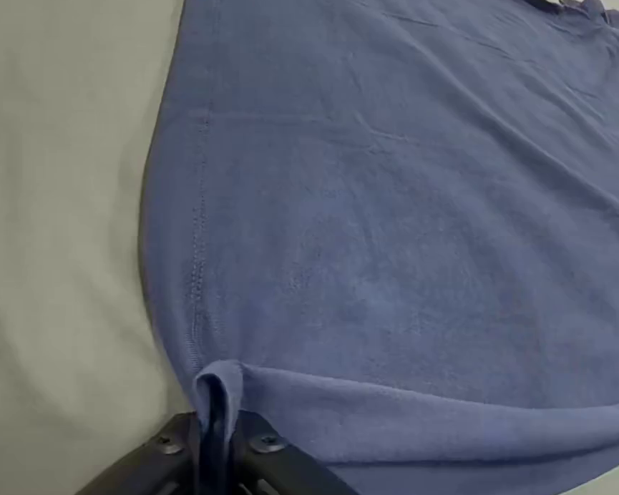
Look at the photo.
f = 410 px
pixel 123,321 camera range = 14.4 centimetres
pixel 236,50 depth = 20.7 centimetres
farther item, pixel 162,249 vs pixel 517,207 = pixel 517,207
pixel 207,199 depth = 17.4 centimetres
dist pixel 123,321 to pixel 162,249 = 3.4 centimetres
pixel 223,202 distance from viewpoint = 17.6 centimetres
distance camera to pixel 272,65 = 21.2 centimetres
